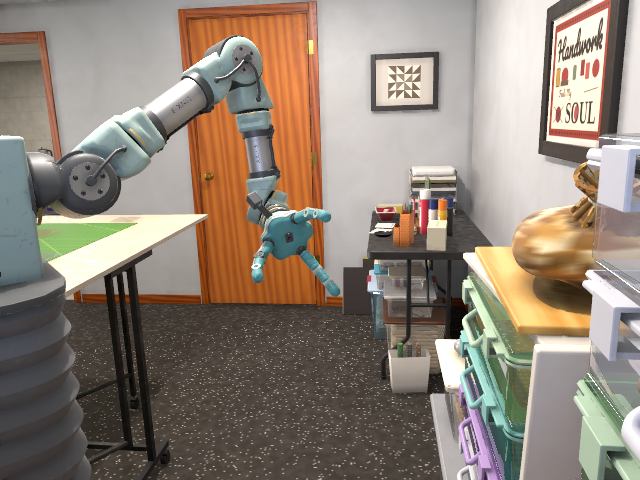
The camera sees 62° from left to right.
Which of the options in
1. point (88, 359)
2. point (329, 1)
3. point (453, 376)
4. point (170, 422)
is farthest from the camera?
point (329, 1)

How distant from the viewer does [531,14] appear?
7.025 ft

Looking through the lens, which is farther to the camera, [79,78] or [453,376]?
[79,78]

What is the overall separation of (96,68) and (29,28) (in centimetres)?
55.6

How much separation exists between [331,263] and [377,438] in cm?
175.1

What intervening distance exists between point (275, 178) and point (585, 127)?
3.329 ft

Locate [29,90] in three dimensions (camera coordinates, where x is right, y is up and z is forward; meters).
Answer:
(-4.133, 2.127, 7.520)

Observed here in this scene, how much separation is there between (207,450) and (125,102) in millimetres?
2626

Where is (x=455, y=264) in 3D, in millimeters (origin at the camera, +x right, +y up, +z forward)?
(976, -176, 3806)

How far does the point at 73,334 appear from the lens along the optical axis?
3.583m

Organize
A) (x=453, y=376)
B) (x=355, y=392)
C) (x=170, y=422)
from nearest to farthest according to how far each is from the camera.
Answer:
(x=453, y=376), (x=170, y=422), (x=355, y=392)

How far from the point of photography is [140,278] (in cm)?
412.7

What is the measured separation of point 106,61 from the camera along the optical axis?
3778 millimetres

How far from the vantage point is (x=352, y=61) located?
3.579 meters

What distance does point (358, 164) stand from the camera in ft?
12.234

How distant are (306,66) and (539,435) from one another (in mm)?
3428

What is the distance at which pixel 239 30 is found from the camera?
11.857 ft

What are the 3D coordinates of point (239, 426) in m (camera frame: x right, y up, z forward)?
(-0.372, -0.861, 2.441)

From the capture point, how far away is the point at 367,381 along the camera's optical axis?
2823 mm

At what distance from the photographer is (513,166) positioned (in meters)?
2.446

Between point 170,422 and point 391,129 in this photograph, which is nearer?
point 170,422

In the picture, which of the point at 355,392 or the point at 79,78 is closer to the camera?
the point at 355,392

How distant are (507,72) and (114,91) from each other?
2.717 m
